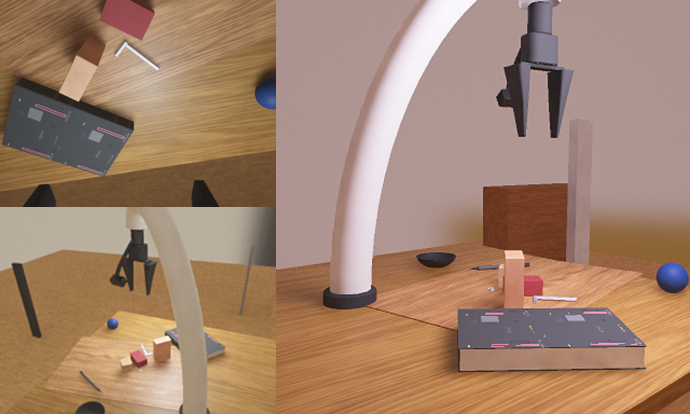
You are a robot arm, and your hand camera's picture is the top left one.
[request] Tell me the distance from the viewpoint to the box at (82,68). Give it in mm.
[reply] 274 millimeters
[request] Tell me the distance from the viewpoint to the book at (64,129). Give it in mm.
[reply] 406 millimeters
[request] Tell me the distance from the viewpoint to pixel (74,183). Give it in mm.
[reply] 1952 millimeters
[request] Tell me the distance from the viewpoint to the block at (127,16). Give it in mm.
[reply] 299 millimeters
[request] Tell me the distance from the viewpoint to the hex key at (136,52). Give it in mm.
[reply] 349 millimeters
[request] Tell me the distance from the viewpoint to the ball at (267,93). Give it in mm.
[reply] 352 millimeters
